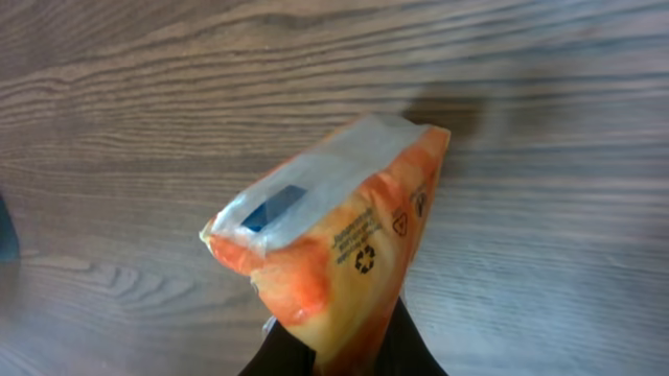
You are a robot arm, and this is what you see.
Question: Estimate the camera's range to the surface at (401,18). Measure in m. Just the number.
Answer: 0.132

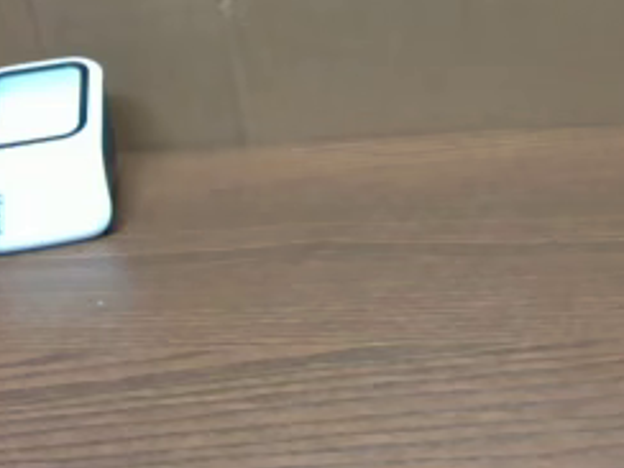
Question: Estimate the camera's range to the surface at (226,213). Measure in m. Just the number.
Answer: 0.560

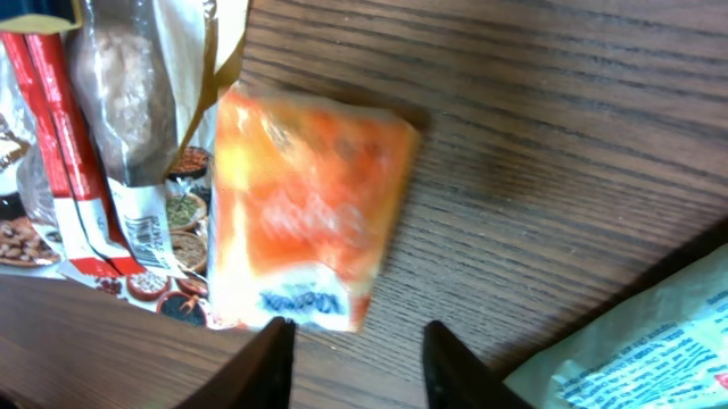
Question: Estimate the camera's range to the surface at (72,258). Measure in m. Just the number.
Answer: 0.144

